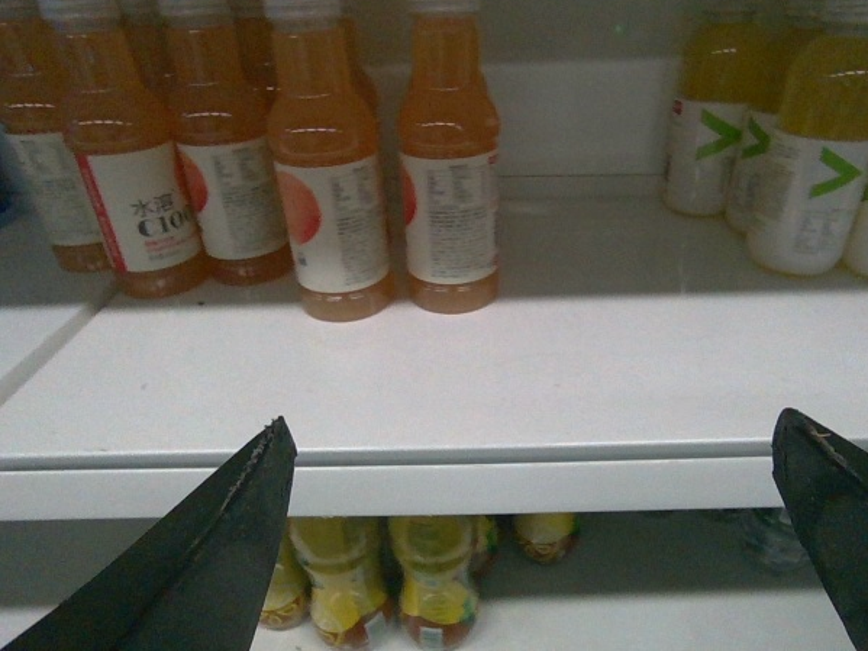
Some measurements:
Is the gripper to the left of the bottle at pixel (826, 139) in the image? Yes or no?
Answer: yes
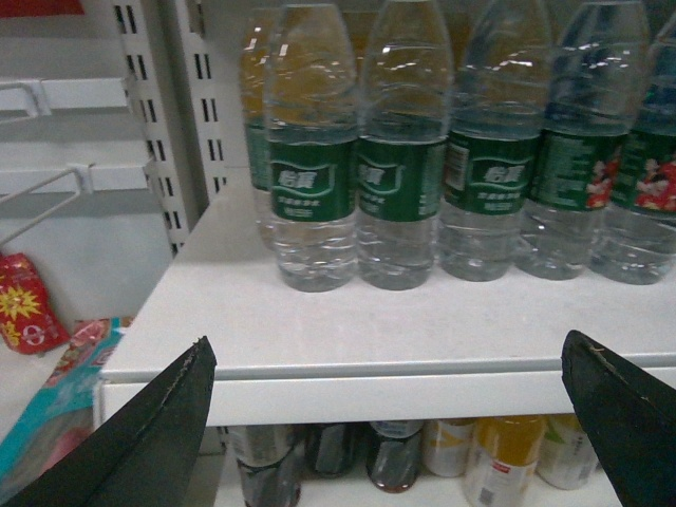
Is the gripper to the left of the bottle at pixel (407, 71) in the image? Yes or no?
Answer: yes
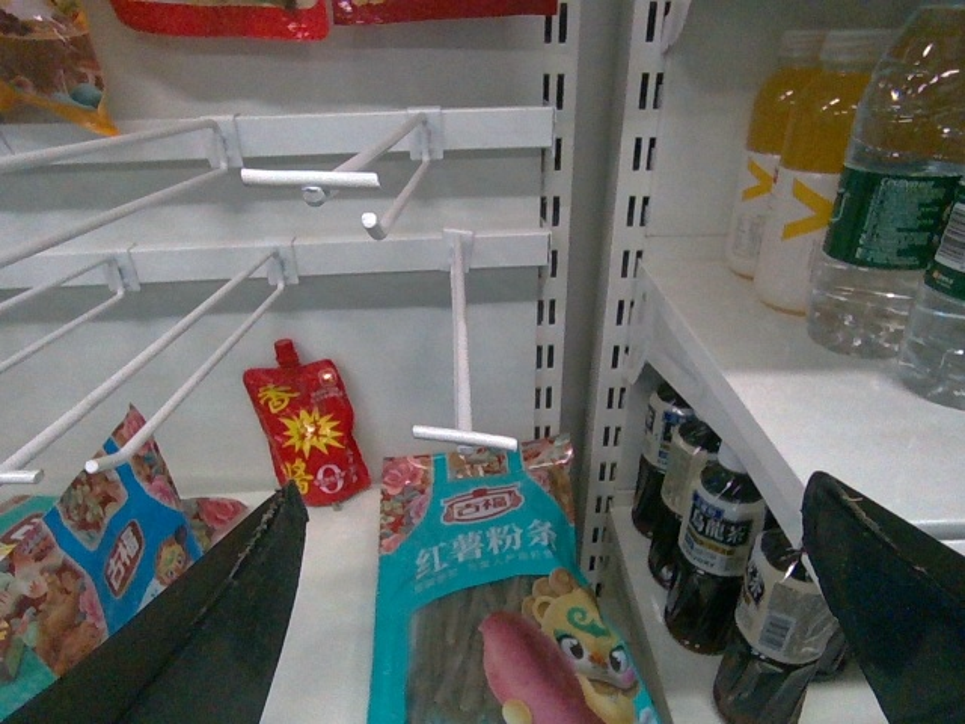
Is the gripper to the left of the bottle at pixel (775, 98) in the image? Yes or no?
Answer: yes
